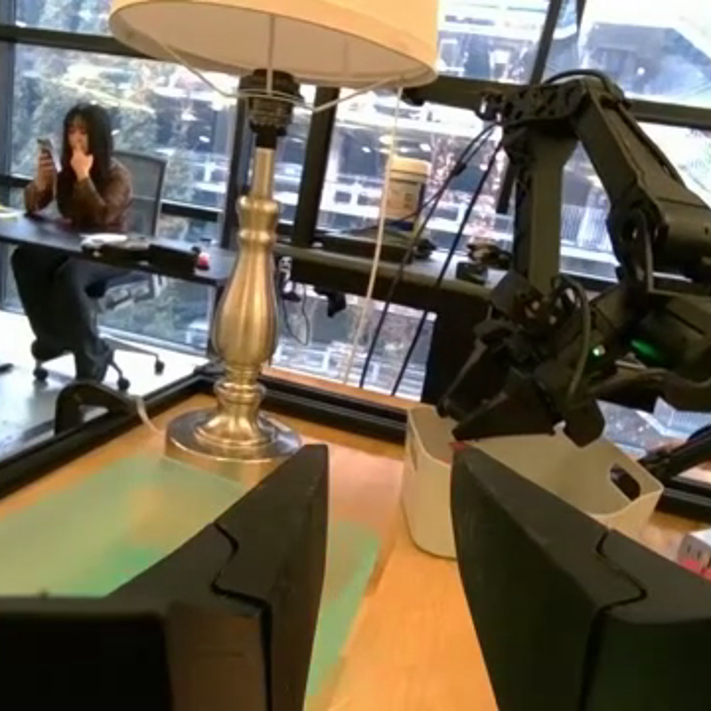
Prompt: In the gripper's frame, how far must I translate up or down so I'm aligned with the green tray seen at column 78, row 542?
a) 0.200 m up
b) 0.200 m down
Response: b

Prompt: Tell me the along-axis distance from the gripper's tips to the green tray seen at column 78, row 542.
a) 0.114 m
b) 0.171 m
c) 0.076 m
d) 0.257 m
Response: d

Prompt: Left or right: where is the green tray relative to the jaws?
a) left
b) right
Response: a

